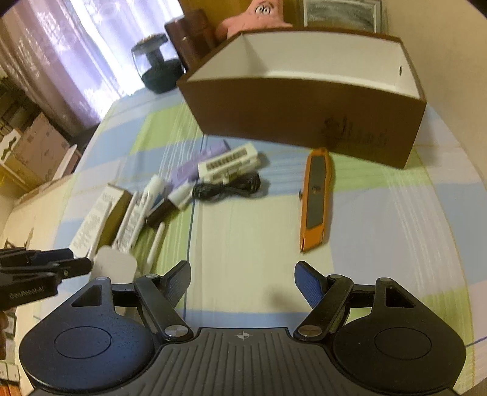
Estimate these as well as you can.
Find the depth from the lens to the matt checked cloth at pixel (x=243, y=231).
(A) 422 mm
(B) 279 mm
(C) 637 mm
(B) 279 mm
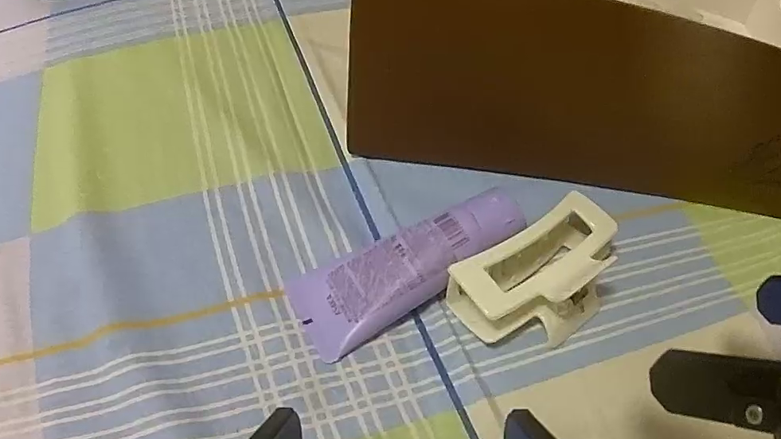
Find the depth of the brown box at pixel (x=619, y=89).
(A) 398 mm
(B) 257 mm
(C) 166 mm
(B) 257 mm
